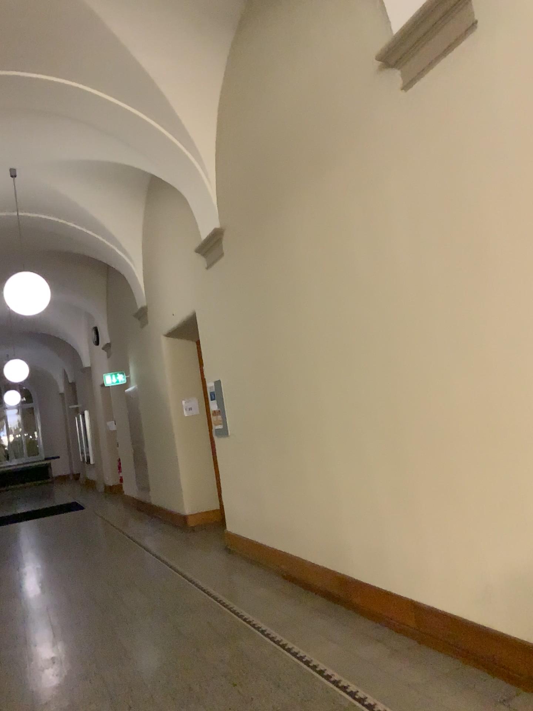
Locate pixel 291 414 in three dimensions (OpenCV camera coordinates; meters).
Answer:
(0.21, 0.53, 4.71)

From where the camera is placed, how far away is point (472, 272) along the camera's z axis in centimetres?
282

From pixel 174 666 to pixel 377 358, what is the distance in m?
2.24

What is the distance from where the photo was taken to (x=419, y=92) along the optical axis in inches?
120

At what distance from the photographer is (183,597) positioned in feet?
15.9

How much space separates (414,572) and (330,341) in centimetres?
155

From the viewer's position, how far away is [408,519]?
11.4ft

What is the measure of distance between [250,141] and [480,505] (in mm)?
3442

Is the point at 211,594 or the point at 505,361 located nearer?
the point at 505,361

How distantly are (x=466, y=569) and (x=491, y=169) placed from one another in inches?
78.2

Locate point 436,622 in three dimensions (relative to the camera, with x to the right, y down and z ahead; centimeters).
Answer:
(95, 152, 327)

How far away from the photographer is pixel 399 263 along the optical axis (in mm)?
3316

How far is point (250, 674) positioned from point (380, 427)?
1599 millimetres

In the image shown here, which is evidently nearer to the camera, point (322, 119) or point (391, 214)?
point (391, 214)

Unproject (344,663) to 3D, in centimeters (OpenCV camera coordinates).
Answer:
(44, 175, 326)

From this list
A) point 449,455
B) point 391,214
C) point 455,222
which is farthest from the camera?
point 391,214

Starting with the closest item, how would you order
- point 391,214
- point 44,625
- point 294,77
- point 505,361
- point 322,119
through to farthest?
point 505,361 → point 391,214 → point 322,119 → point 294,77 → point 44,625

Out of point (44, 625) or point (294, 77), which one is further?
point (44, 625)

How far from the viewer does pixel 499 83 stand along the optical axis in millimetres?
2559

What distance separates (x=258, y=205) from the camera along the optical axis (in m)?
4.90

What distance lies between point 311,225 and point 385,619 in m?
2.64

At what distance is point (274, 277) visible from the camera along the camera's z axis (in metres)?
4.74

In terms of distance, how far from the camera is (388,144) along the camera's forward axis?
10.8 ft
